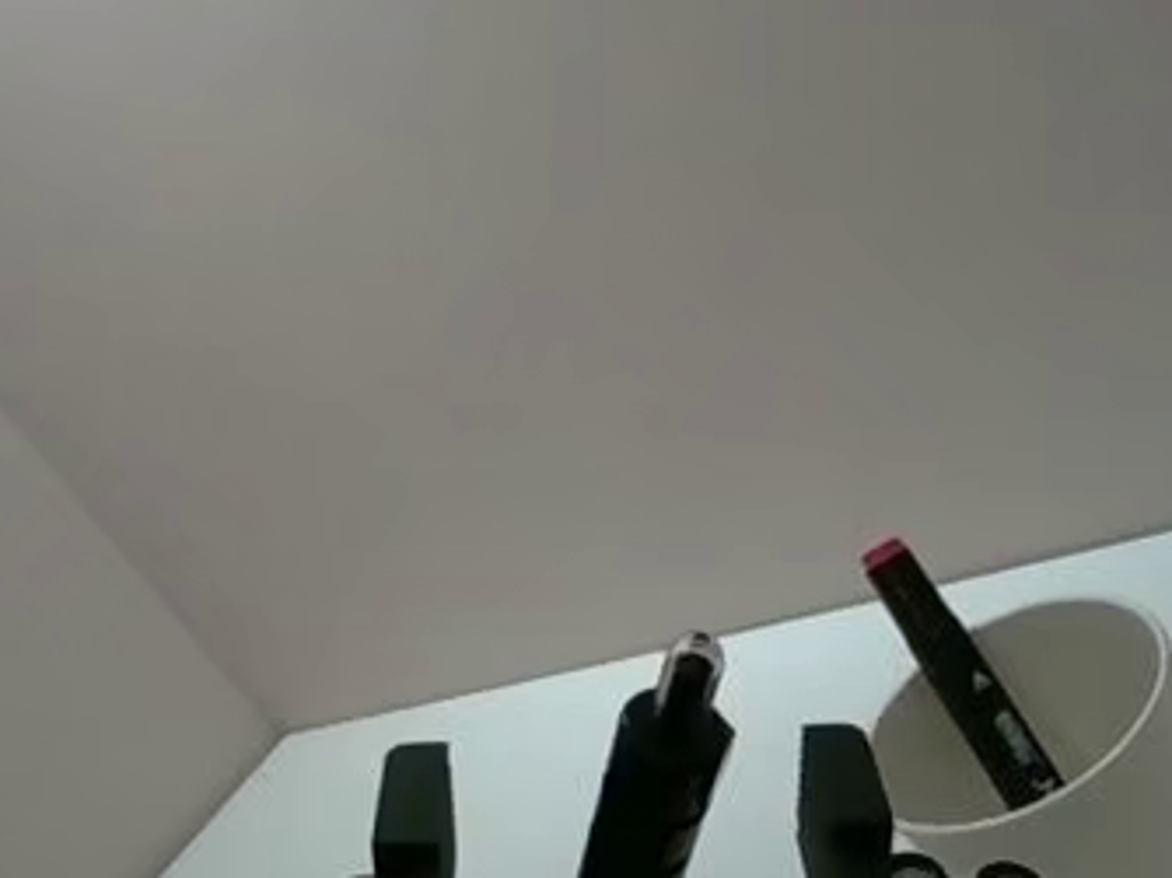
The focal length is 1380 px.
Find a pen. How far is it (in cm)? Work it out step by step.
Position in the image: (634, 851)
Edge pixels: (587, 839), (688, 868)
Size in pixels = sqrt((688 - 587)^2 + (868 - 839)^2) = 105 px
Actual size ≈ 1.2 cm
Depth = focal length * actual size / size in pixels = 1380 * 1.2 / 105 = 15.8 cm
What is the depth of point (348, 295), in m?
0.745
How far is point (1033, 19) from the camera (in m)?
0.494
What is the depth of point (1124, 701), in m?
0.379
